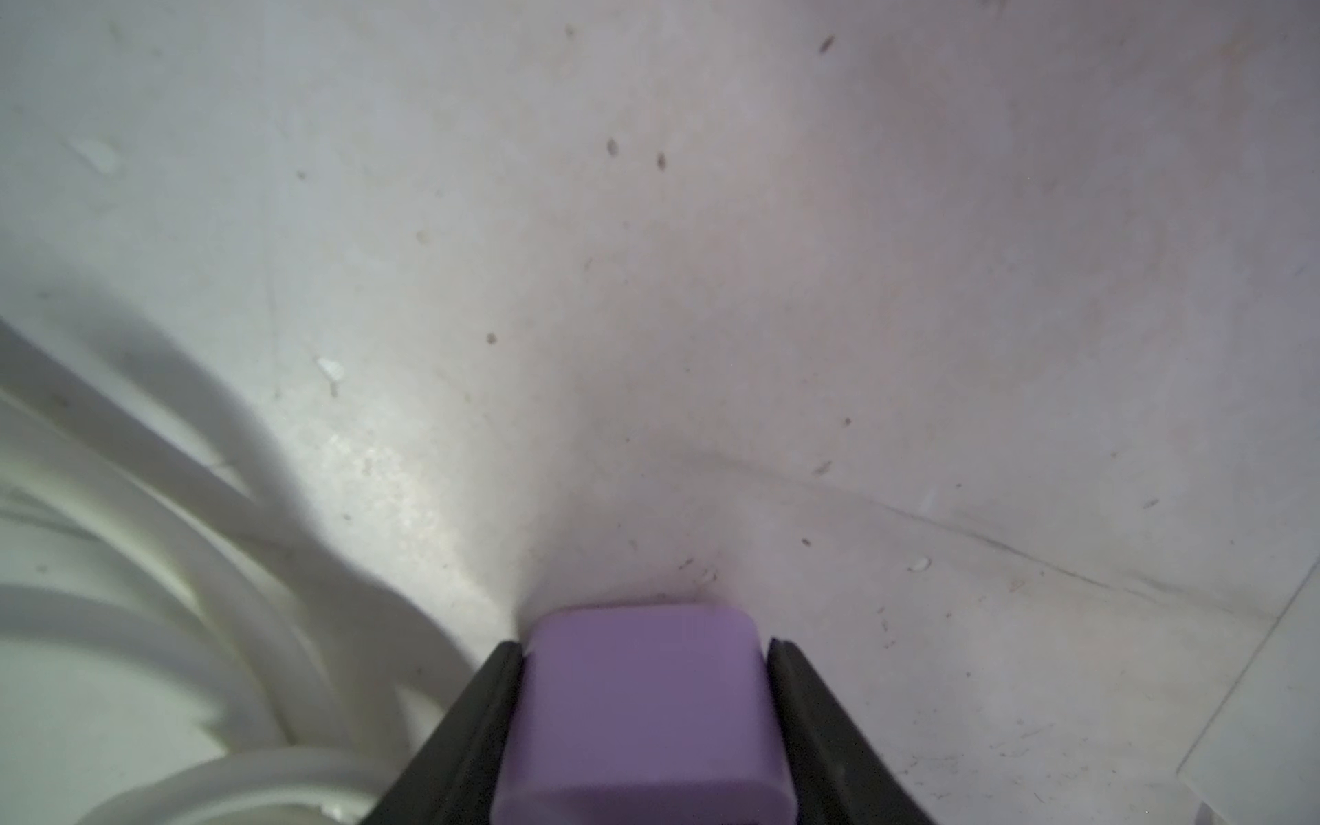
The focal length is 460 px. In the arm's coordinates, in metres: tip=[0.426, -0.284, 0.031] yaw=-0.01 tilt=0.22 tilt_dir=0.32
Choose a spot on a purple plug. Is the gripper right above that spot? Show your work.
Purple plug: pixel (643, 722)
Going straight down, the gripper lands at: (652, 668)
Error right in the image ~ -0.005 m
Error up in the image ~ 0.009 m, after correcting for the viewing angle (in raw pixels, the point is below the landing spot)
Image right, in the arm's axes = (cos(yaw), sin(yaw)) = (cos(-0.01), sin(-0.01)) = (1.000, -0.010)
Image up, in the arm's axes = (-sin(yaw), cos(yaw)) = (0.010, 1.000)
Move = error right * image right + error up * image up = -0.005 * (1.000, -0.010) + 0.009 * (0.010, 1.000) = (-0.005, 0.009) m
New position = tip + move = (0.426, -0.284) + (-0.005, 0.009) = (0.421, -0.275) m
Length of the move = sqrt((-0.005)**2 + 0.009**2) = 0.010 m
Lined up (within 0.02 m)? 0.010 < 0.02, so yes
